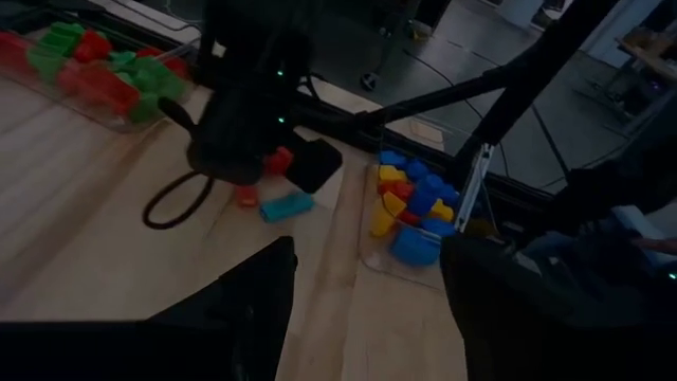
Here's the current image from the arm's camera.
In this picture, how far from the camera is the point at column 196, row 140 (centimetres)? 27.3
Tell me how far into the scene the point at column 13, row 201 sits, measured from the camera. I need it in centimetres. 34.2
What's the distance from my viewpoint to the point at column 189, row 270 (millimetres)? 359
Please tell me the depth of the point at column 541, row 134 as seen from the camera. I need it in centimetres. 311.8
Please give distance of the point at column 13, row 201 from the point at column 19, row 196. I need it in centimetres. 0.8
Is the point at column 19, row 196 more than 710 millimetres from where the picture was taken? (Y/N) N
